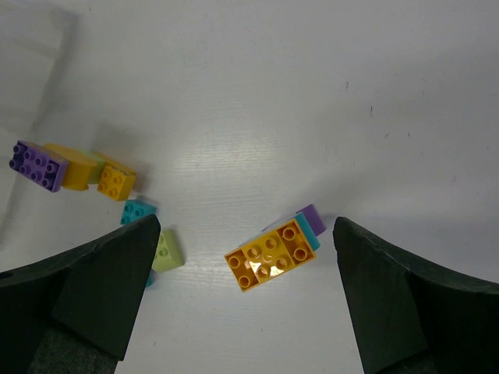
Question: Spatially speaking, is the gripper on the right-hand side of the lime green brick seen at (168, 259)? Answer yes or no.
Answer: yes

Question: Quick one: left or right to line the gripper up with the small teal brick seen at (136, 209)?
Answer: left

